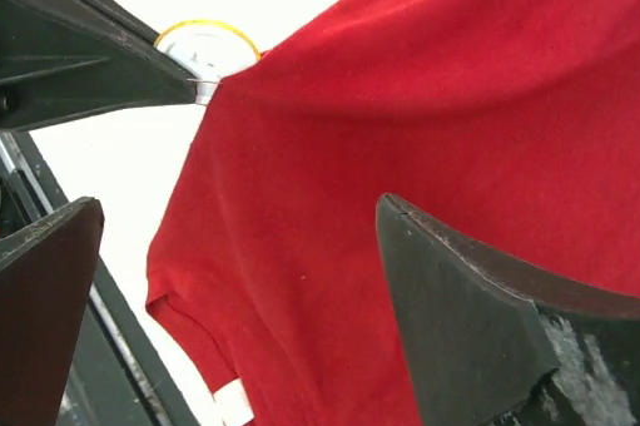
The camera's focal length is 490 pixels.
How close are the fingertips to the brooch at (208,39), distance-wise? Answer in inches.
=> 2.6
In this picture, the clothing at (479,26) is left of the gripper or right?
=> right
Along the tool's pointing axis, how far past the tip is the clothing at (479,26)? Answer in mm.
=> 156
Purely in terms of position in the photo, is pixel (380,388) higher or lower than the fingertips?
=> lower
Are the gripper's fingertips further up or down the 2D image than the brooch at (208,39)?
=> down
